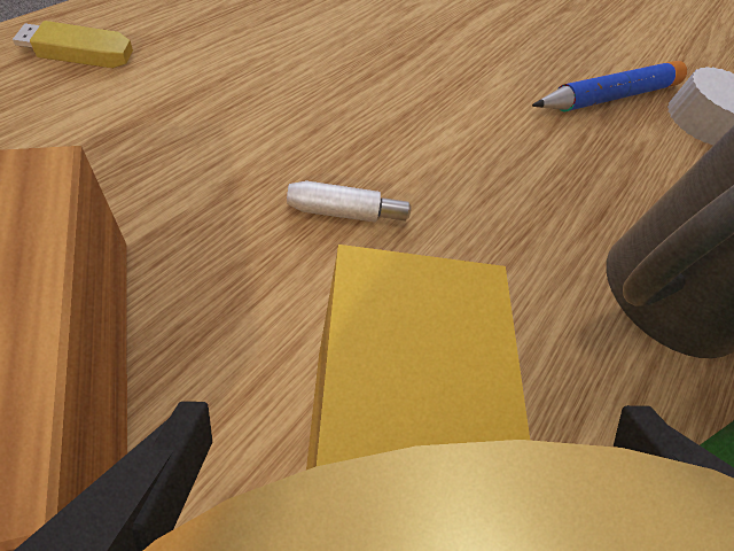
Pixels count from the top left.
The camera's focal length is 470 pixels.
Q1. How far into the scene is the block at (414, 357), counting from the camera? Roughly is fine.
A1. Approximately 10 centimeters.

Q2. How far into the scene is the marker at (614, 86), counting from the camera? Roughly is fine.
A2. Approximately 27 centimeters.

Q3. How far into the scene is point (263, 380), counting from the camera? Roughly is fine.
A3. Approximately 16 centimeters.

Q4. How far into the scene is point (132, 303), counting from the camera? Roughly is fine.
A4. Approximately 17 centimeters.

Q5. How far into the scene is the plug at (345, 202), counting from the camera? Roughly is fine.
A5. Approximately 19 centimeters.

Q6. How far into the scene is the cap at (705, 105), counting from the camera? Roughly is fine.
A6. Approximately 27 centimeters.

